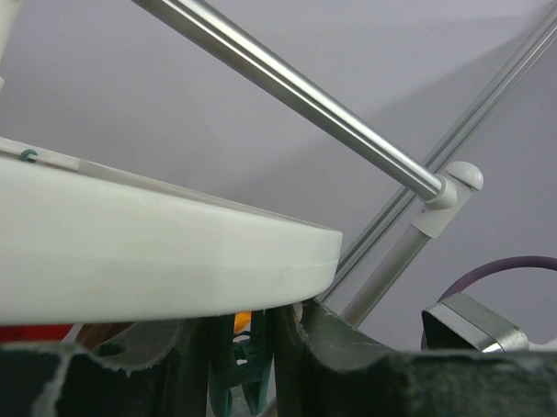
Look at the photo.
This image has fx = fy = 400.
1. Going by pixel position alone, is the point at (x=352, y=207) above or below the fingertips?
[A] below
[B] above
[B] above
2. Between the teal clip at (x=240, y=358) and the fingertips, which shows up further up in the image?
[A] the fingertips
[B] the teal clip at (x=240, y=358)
[A] the fingertips
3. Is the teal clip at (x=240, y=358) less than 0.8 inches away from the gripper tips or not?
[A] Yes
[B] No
[B] No
